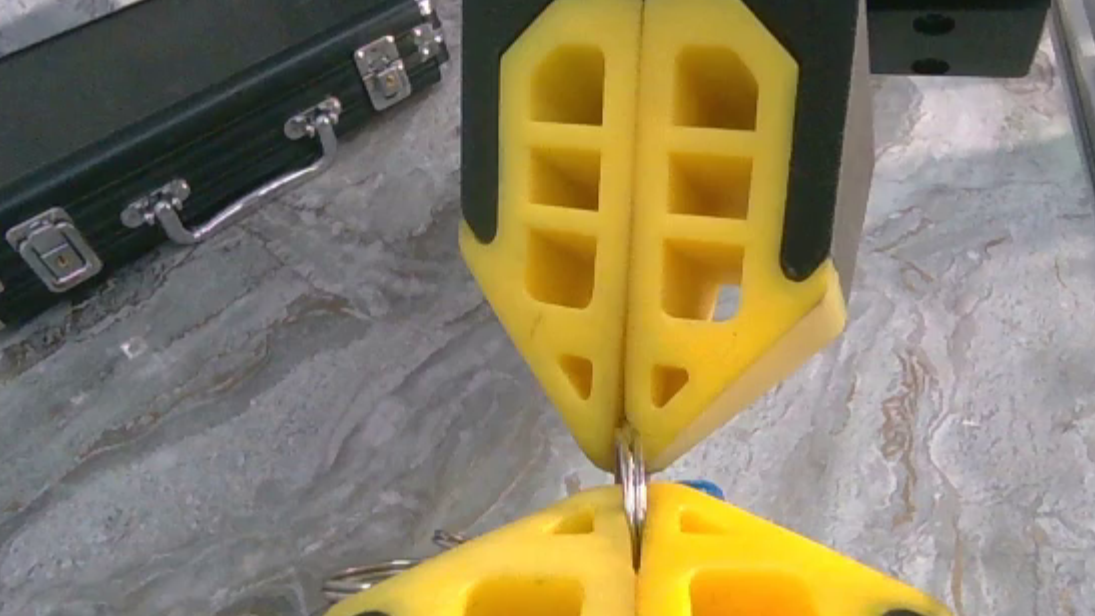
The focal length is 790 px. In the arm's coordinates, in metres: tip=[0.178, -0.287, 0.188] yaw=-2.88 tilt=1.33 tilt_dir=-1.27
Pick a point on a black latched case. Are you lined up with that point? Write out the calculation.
Black latched case: pixel (153, 139)
Spot straight below the gripper: below the image
Offset right in the image: about -0.261 m
Offset up in the image: about 0.287 m
Image right, in the arm's axes = (cos(yaw), sin(yaw)) = (cos(-2.88), sin(-2.88)) = (-0.966, -0.259)
Image up, in the arm's axes = (-sin(yaw), cos(yaw)) = (0.259, -0.966)
Move = offset right * image right + offset up * image up = -0.261 * (-0.966, -0.259) + 0.287 * (0.259, -0.966) = (0.326, -0.210) m
Target = tip + move = (0.178, -0.287) + (0.326, -0.210) = (0.504, -0.497) m
Distance to move = sqrt(0.326^2 + (-0.210)^2) = 0.388 m
Lined up (within 0.02 m)? 0.388 >= 0.02, so no
